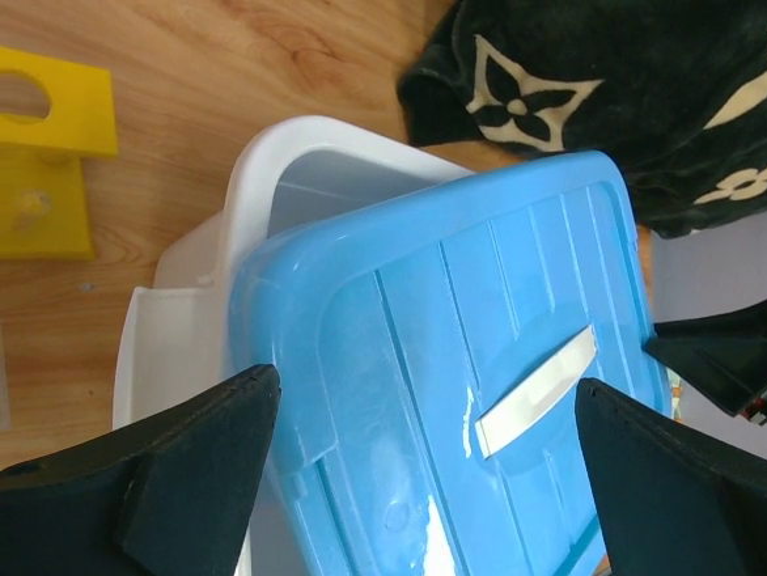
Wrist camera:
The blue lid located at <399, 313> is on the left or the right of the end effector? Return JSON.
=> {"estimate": "left"}
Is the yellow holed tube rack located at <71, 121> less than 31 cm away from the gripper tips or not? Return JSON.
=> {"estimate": true}
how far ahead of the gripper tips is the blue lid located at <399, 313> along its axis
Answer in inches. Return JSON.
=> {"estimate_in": 2.1}
